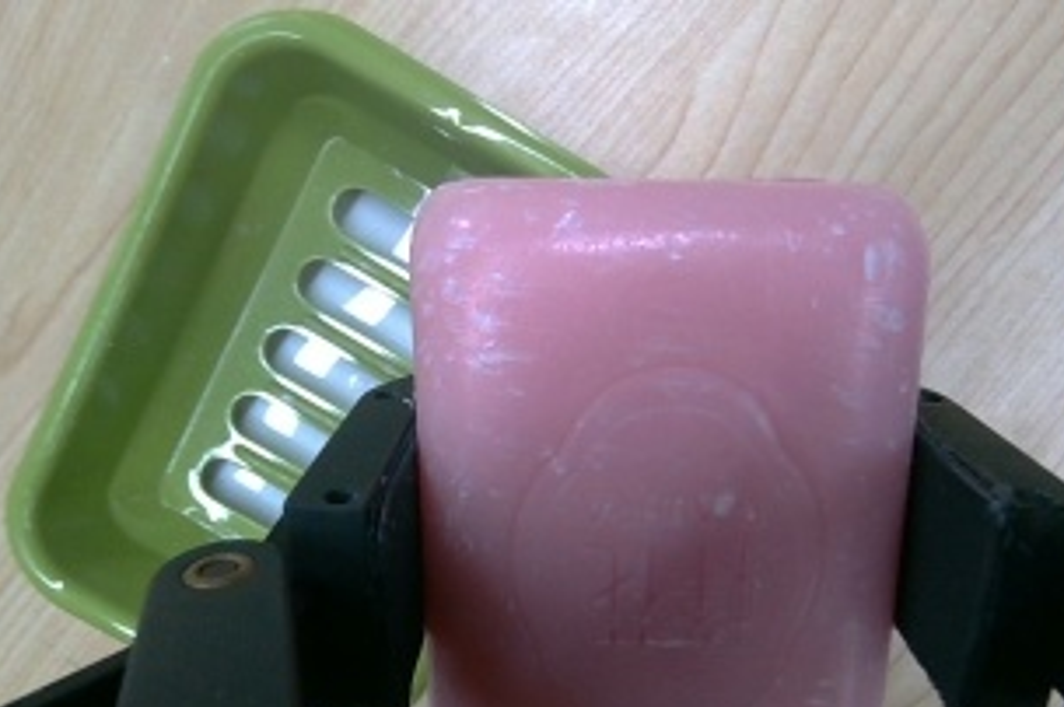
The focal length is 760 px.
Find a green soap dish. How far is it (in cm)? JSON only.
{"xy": [246, 323], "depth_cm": 17.1}
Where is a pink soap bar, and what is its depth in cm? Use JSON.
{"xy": [670, 323], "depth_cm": 7.1}
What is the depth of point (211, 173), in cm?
14.6
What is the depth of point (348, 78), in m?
0.138
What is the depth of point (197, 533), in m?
0.180
